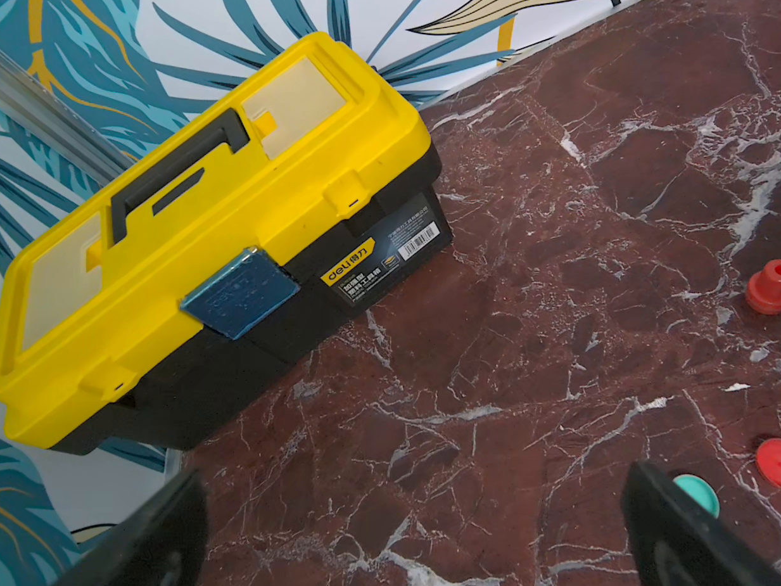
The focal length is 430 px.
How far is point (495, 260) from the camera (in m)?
0.41
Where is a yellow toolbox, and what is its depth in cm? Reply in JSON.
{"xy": [271, 220], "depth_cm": 30.1}
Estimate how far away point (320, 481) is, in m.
0.36
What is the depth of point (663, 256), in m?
0.35
